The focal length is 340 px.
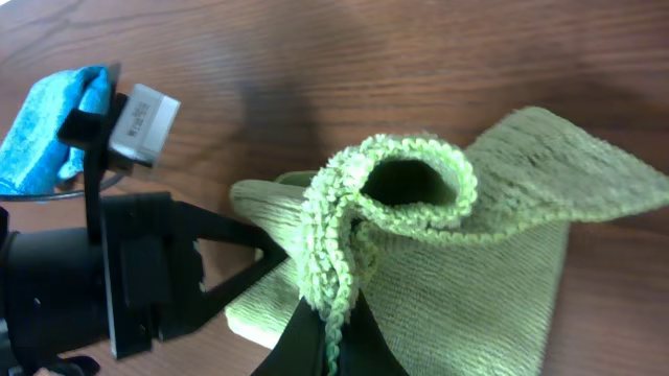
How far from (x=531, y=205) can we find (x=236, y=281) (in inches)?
6.08

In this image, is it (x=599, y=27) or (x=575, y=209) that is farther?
(x=599, y=27)

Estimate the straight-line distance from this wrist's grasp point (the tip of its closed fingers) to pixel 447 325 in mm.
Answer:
90

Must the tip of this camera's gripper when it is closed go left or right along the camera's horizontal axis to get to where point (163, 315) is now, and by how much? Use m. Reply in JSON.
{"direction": "left", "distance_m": 0.076}

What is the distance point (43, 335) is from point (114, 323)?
1.23 inches

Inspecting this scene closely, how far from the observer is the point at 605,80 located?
162mm

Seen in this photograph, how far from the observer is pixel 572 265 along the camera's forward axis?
6.06 inches

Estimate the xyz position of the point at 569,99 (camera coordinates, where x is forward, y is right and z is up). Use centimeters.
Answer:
(16.8, 11.9, 4.3)

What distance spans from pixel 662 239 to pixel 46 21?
2.396ft

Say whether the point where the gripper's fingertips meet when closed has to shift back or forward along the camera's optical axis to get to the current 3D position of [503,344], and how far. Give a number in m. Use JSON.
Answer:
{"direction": "forward", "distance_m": 0.058}

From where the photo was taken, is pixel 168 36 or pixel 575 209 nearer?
pixel 575 209

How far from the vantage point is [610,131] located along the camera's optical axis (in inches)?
6.19

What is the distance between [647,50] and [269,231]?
0.21m

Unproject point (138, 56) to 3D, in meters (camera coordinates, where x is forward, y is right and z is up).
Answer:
(0.367, -0.210, 0.141)

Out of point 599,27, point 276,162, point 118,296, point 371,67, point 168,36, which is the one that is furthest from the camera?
point 168,36

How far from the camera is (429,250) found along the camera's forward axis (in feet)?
0.55

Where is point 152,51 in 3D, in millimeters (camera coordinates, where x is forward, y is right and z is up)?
(356, -190, 143)

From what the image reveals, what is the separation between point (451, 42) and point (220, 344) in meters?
0.25

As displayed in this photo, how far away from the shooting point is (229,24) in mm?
304

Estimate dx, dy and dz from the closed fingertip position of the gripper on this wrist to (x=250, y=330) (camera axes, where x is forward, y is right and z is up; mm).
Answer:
(114, -50, -54)

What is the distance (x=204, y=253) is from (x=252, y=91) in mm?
134

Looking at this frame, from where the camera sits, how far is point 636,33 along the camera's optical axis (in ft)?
0.53

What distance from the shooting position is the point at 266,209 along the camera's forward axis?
20.8 cm

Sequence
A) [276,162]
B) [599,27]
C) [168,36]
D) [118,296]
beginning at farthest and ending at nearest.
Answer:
[168,36], [276,162], [599,27], [118,296]

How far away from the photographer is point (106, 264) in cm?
14.2

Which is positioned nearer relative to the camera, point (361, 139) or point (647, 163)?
point (647, 163)

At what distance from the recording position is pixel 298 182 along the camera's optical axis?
0.736 ft
